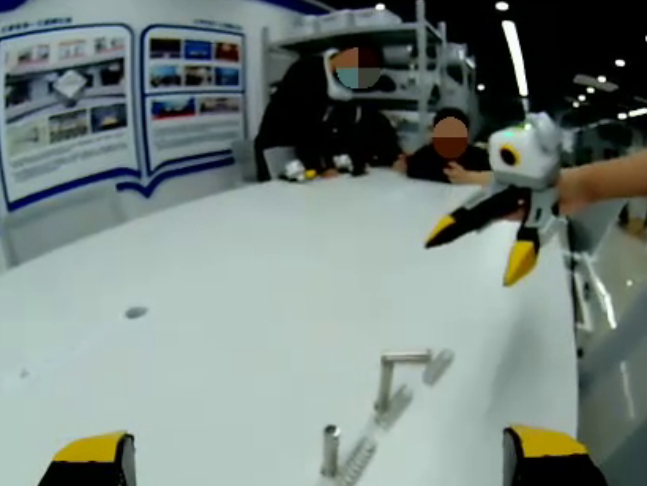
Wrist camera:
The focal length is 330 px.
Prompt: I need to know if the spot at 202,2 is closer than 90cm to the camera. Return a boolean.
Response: False

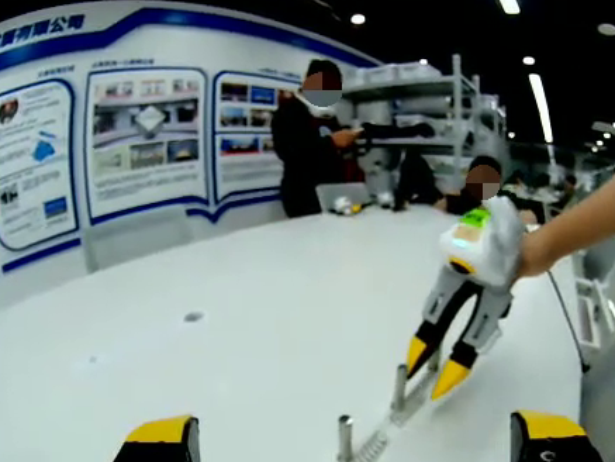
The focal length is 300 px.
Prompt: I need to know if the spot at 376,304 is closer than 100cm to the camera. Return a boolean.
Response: True

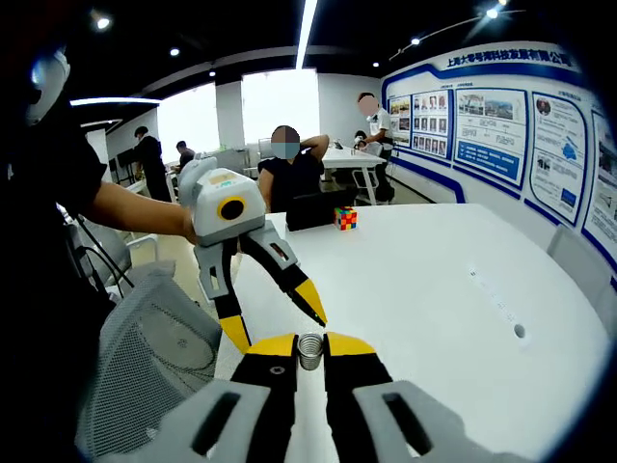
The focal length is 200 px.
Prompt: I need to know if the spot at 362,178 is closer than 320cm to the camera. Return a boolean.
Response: True

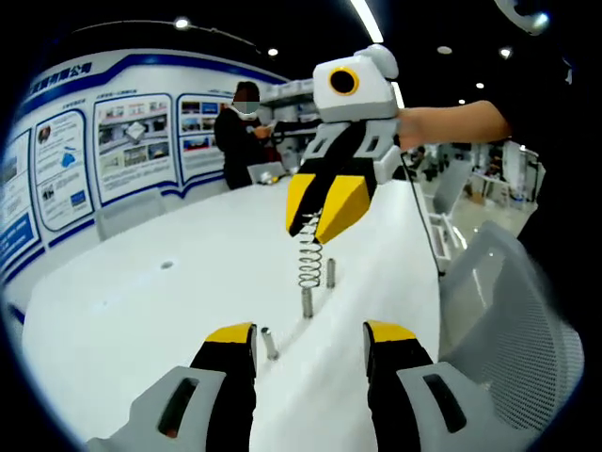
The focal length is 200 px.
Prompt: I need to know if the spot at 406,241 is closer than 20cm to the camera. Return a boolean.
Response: False

